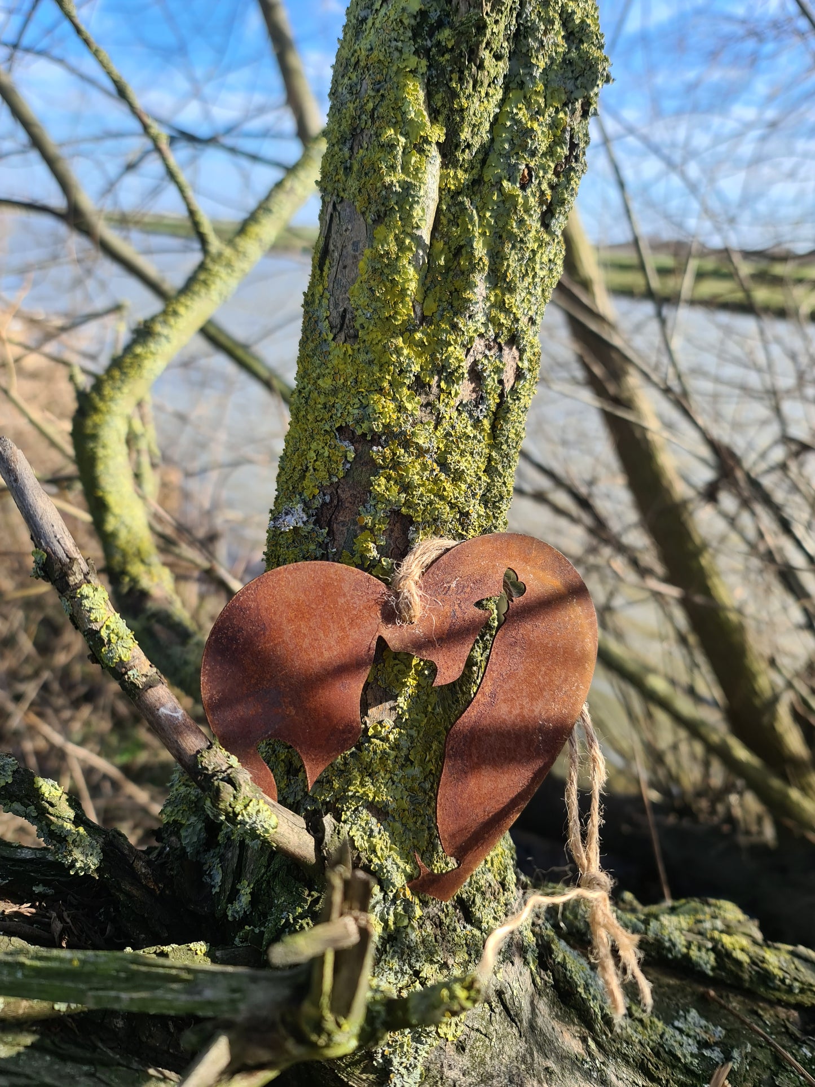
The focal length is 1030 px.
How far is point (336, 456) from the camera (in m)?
0.274
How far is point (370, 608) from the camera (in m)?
0.258
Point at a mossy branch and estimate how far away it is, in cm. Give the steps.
Pixel: (118, 409)
Edge pixels: (122, 609), (317, 139)
Span in pixels = √((317 - 122)² + (609 - 139)²) = 509 px
Physical span ≈ 19.9 cm
Distance from the camera = focal length · physical span / span in pixels = 1030 · 19.9 / 509 = 40.3 cm
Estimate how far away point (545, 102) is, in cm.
26.8
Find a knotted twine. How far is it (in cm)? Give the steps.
Pixel: (576, 835)
Edge pixels: (423, 541), (648, 1008)
Span in pixels = √((648 - 423)² + (1008 - 541)²) = 518 px
Physical span ≈ 13.6 cm
Distance from the camera = focal length · physical span / span in pixels = 1030 · 13.6 / 518 = 27.0 cm
